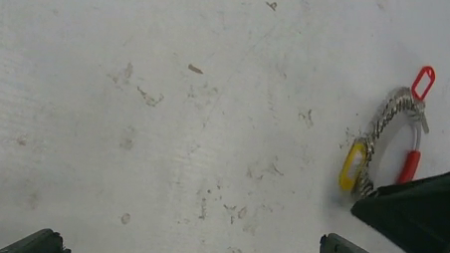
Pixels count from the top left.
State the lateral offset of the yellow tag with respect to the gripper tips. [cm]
14.8 cm to the right.
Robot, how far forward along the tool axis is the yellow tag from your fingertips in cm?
20.6 cm.
